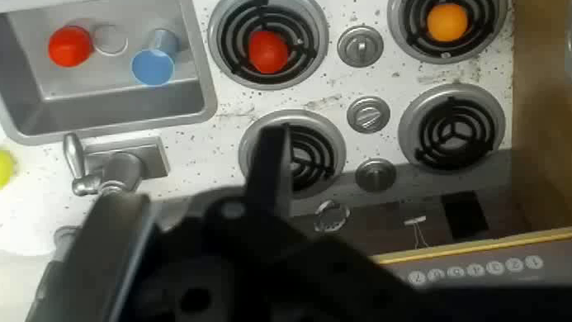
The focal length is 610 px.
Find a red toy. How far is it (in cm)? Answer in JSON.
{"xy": [268, 51], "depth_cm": 65.2}
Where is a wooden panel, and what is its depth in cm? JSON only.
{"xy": [543, 78], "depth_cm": 61.6}
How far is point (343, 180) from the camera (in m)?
0.778
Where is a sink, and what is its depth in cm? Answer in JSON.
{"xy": [97, 112], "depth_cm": 74.5}
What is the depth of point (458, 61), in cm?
69.7
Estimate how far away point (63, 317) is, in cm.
8.5
